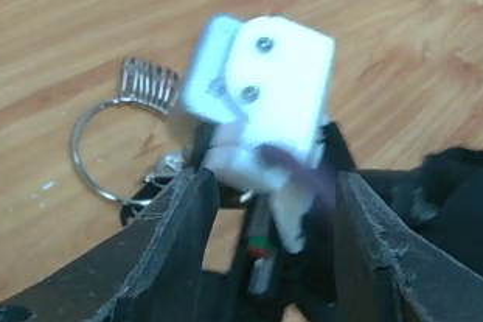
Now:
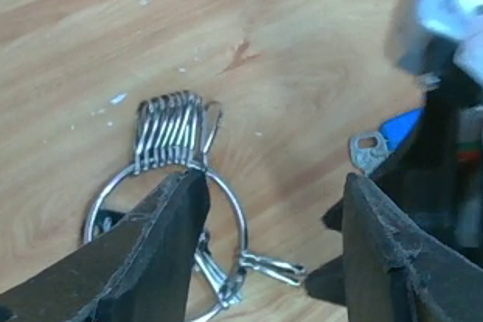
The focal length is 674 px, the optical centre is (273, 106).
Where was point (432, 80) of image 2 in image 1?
moved
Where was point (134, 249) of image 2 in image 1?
on the gripper
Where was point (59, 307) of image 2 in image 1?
on the gripper
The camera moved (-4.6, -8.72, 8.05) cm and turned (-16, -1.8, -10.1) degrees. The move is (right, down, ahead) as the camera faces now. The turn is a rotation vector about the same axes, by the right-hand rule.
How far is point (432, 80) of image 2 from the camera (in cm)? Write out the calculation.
In image 1: it moved, so can't triangulate
Depth ≈ 21.7 cm
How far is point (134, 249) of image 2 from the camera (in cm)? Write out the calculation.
In image 1: it moves with the camera, so can't triangulate
Depth ≈ 9.7 cm
